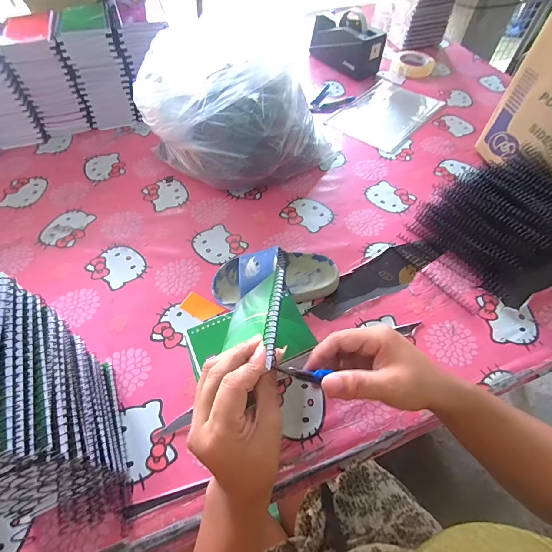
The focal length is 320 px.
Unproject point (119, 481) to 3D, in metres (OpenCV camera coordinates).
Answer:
(-0.161, 0.211, 0.333)

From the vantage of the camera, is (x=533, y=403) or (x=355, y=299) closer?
(x=355, y=299)

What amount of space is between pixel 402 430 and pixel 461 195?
378mm

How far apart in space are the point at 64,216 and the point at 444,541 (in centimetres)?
64.9

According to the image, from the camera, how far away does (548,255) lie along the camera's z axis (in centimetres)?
44.5

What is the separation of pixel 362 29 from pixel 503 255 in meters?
0.668

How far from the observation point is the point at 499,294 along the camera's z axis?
1.522ft

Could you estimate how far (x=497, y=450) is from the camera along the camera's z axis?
283mm

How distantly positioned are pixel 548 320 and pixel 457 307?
122 millimetres

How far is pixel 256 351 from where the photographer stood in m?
0.254

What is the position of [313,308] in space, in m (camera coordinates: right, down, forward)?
(0.053, 0.046, 0.456)

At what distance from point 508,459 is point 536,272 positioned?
282 mm

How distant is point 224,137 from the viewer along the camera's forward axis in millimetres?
498

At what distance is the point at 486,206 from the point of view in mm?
493

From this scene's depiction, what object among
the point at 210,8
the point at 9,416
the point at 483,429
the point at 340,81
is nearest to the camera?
the point at 9,416

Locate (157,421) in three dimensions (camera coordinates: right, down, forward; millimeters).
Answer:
(-136, 168, 375)

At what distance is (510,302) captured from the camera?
455 millimetres

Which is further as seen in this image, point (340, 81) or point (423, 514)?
point (340, 81)

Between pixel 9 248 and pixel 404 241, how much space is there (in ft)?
2.070

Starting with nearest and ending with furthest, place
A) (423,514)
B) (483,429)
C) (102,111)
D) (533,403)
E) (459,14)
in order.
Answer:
(483,429)
(423,514)
(102,111)
(533,403)
(459,14)

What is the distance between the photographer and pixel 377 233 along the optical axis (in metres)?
0.539

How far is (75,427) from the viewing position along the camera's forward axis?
0.272 metres

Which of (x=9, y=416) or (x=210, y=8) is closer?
(x=9, y=416)
